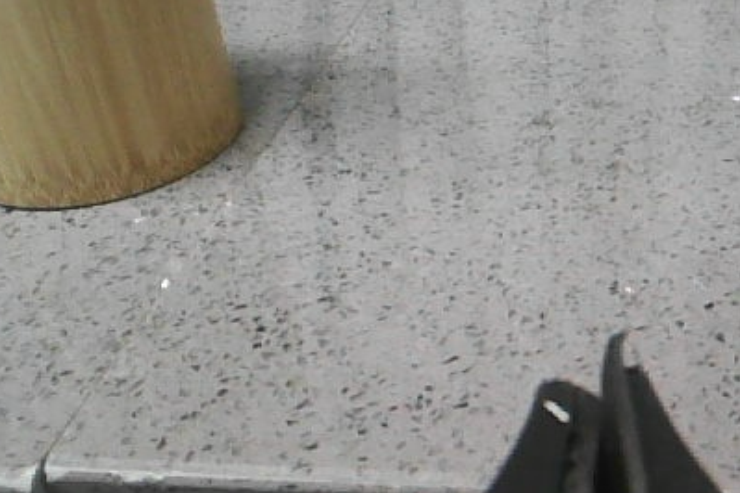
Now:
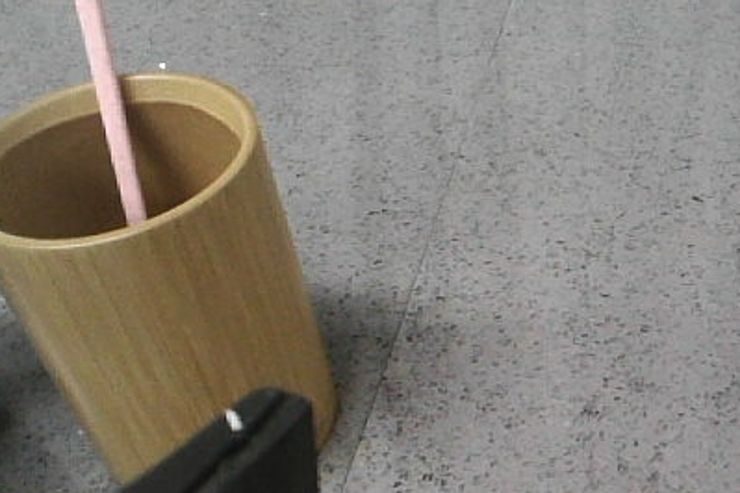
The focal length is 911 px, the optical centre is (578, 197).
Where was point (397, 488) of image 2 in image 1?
[308, 180]
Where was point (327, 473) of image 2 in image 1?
[223, 171]
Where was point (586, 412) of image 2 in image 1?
[535, 123]
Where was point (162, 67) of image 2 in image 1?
out of view
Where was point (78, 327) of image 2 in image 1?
out of view
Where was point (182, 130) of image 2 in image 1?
out of view
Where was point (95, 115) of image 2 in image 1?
out of view
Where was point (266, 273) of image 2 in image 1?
out of view
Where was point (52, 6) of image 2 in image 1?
out of view
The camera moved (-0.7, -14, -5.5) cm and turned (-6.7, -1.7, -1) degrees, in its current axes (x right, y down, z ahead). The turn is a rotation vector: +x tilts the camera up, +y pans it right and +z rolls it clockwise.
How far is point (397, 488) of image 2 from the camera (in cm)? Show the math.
Match in image 1: (308, 180)
Lens distortion: small
Corrected for the turn = (308, 180) rotated by (6.7, 1.7, 1) degrees = (336, 69)
Shift in y = 69 − 488 = -419 px
Pixels from centre = 69 − 197 = -128 px
Depth = (focal length × move down − pixels from centre × move ahead) / shift = (911 × (-14) − (-128) × (-5.5)) / (-419) = (-12754 − 704) / (-419) = -13458 / (-419) = 32.1 cm
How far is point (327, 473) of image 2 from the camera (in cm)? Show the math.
Match in image 1: (223, 171)
Lens distortion: small
Corrected for the turn = (223, 171) rotated by (6.7, 1.7, 1) degrees = (252, 58)
Shift in y = 58 − 473 = -415 px
Pixels from centre = 58 − 197 = -139 px
Depth = (focal length × move down − pixels from centre × move ahead) / shift = (911 × (-14) − (-139) × (-5.5)) / (-415) = (-12754 − 764.5) / (-415) = -13518.5 / (-415) = 32.6 cm
